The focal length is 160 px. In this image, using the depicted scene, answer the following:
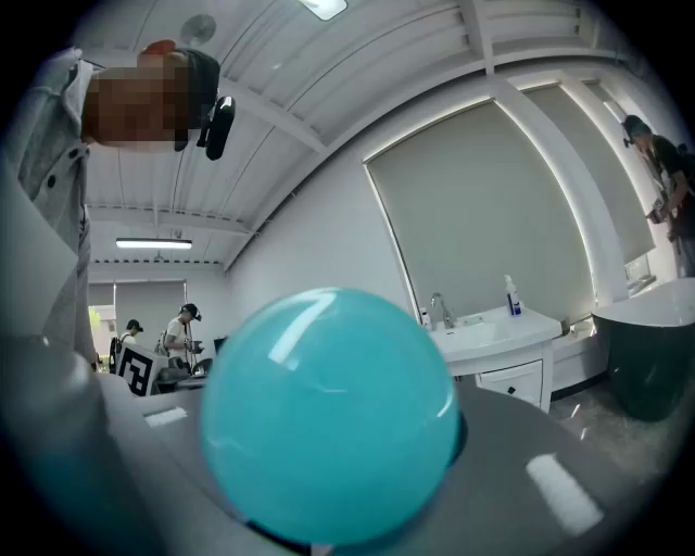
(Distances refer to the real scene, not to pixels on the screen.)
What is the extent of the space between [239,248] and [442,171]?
3253 millimetres

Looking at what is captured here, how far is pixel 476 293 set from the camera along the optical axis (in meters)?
1.02

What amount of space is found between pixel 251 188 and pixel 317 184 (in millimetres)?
894

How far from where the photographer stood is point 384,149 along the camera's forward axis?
1.35 meters

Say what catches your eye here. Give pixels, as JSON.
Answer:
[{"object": "round teal cap", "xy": [325, 418]}]

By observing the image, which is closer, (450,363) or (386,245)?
(450,363)

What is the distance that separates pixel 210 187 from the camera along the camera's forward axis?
1466 millimetres

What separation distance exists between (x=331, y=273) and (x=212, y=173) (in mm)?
1770

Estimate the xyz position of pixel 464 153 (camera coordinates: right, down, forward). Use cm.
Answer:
(94.3, -103.3, 96.9)

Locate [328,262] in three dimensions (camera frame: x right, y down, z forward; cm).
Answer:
(-20.0, -18.1, 162.9)

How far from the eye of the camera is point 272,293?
227.0cm

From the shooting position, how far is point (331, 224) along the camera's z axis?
1593mm

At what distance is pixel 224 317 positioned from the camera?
3163 millimetres

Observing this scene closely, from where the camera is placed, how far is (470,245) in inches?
40.44

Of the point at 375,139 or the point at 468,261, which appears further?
the point at 375,139

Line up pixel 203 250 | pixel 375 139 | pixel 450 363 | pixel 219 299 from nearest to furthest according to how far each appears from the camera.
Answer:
pixel 450 363 → pixel 375 139 → pixel 203 250 → pixel 219 299

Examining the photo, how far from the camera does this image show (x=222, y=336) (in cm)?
300.7

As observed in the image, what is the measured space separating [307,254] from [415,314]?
1.27m
